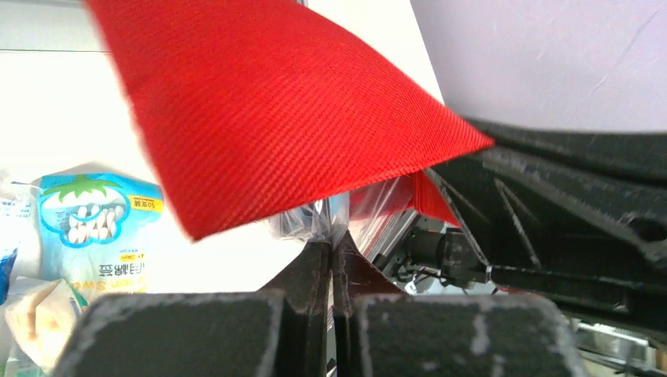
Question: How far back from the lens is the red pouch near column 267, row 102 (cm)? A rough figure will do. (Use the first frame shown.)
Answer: ~9 centimeters.

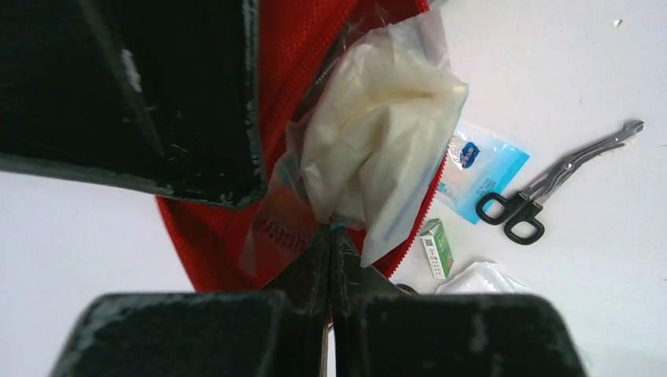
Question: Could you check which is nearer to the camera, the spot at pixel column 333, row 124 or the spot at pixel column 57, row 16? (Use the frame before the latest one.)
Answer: The spot at pixel column 333, row 124.

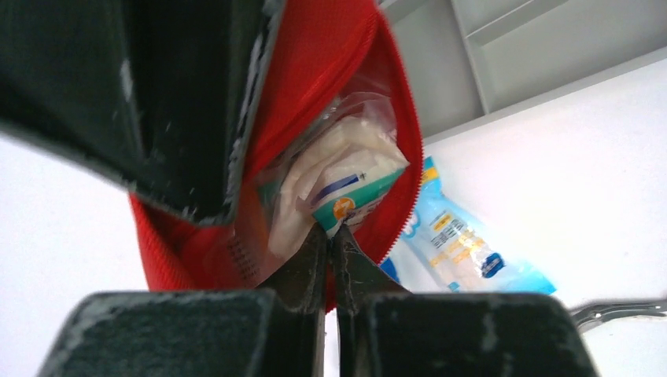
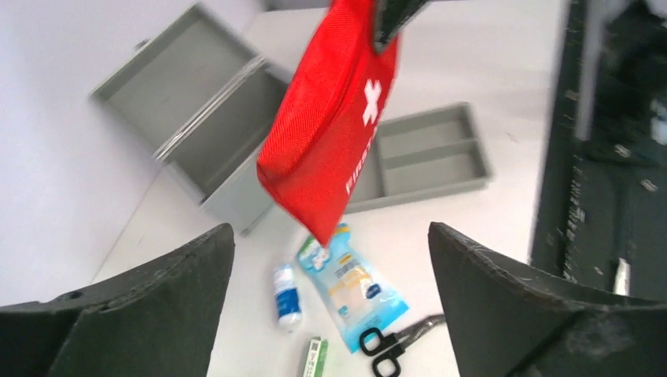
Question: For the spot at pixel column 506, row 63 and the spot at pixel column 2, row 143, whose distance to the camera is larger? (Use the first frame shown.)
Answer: The spot at pixel column 506, row 63.

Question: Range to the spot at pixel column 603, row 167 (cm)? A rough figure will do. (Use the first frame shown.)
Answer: ~11 centimeters.

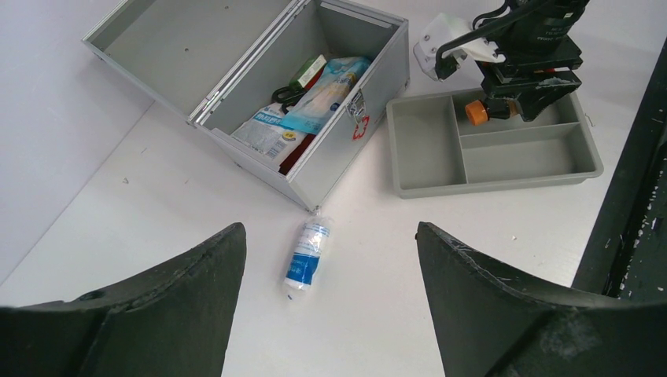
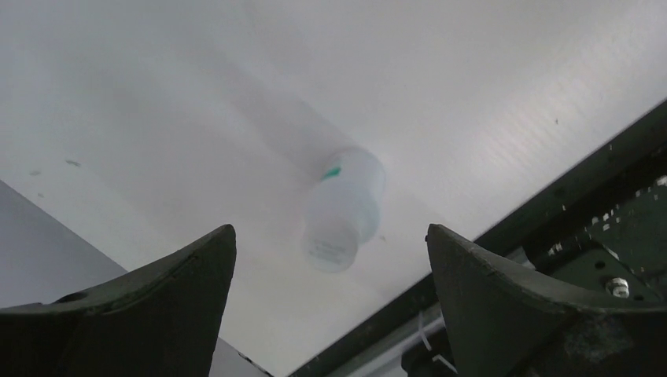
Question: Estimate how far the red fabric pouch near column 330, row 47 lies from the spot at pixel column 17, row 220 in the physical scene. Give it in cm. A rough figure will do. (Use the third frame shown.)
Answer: ~58 centimeters.

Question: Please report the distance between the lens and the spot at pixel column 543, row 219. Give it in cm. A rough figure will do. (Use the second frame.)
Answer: ~32 centimeters.

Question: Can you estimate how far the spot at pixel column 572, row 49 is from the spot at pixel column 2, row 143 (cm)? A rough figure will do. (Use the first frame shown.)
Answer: ~72 centimeters.

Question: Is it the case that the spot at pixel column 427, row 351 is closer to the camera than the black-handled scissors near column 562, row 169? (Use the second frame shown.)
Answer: Yes.

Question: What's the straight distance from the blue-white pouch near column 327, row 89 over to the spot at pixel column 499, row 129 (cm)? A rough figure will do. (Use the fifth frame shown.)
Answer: ~24 centimeters.

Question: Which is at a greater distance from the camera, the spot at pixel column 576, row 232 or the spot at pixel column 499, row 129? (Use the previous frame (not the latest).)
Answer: The spot at pixel column 499, row 129.

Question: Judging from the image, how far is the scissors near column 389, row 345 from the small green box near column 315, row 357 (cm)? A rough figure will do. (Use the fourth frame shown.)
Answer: ~9 centimeters.

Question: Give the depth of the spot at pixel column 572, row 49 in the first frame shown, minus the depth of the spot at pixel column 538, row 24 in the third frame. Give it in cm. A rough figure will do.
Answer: 28 centimeters.

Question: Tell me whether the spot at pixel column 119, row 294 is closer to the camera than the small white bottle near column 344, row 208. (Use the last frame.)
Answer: Yes.

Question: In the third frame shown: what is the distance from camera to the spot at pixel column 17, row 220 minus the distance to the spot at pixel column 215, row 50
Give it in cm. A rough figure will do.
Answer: ~39 centimeters.

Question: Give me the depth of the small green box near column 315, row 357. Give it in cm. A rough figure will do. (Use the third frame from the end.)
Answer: ~42 centimeters.

